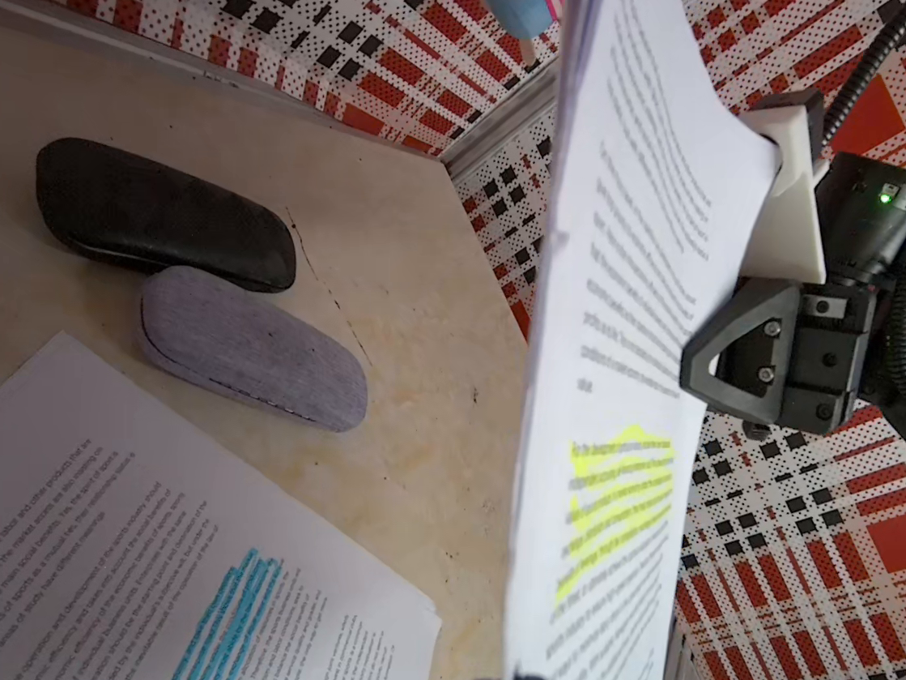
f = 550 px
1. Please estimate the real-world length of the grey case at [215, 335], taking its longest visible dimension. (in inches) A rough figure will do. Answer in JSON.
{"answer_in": 6}
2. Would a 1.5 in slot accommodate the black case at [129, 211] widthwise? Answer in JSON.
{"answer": false}
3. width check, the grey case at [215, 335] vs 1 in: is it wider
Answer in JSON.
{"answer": true}
